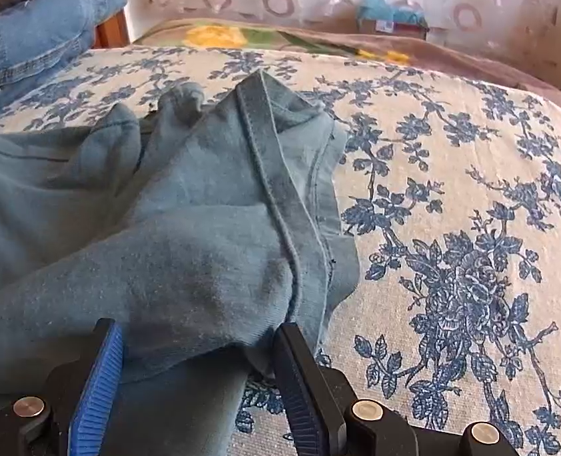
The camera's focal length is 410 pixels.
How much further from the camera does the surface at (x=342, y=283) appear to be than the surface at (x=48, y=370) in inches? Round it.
2 inches
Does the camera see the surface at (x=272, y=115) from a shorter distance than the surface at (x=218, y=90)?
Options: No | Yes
Yes
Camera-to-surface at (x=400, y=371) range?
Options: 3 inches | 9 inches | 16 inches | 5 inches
5 inches
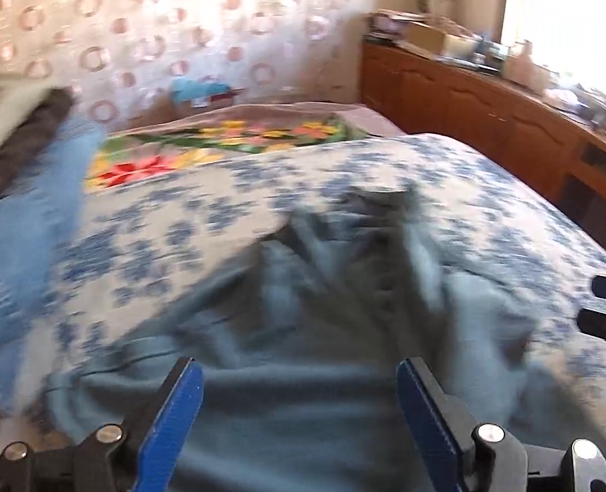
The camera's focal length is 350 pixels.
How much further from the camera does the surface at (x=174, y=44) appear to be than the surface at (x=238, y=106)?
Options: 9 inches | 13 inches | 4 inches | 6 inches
13 inches
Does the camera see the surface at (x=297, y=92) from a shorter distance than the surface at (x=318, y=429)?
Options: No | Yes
No
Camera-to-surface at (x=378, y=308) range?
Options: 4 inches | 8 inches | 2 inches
8 inches
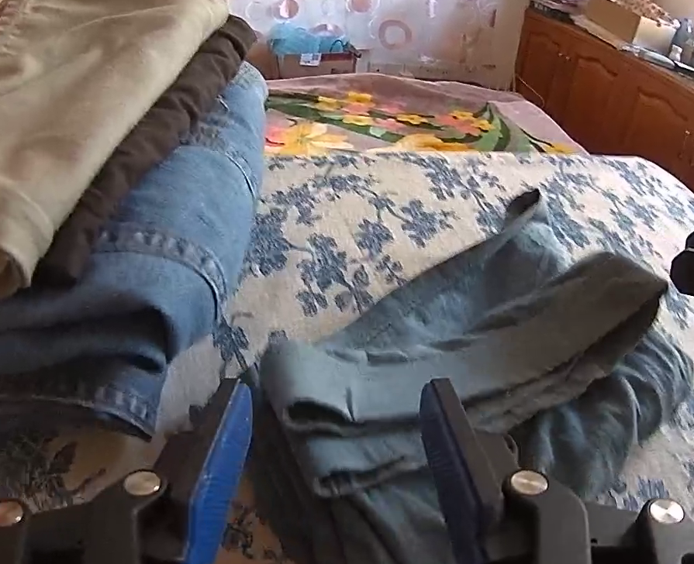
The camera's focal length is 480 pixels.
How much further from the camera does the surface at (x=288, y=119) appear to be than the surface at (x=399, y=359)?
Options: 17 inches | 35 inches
35 inches
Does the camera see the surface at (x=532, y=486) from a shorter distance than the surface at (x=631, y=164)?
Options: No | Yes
Yes
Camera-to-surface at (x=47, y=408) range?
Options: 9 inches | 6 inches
6 inches
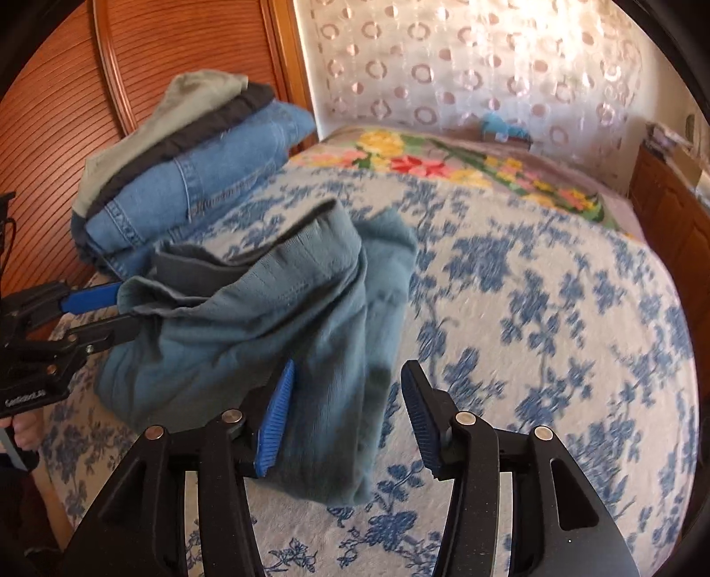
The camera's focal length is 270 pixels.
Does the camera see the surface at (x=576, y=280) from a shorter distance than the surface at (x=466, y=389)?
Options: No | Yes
No
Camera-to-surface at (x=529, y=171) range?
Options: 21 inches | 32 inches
32 inches
